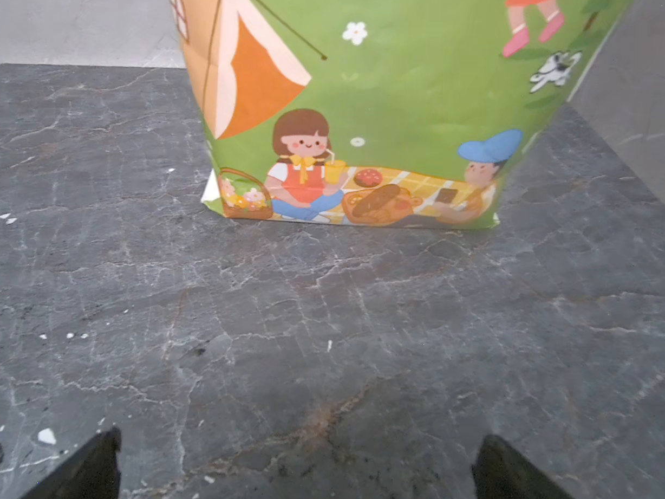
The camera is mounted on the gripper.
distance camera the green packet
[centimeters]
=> Somewhere near 14.2 centimetres.
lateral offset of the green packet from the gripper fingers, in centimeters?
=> Estimate: 3.8 centimetres right.
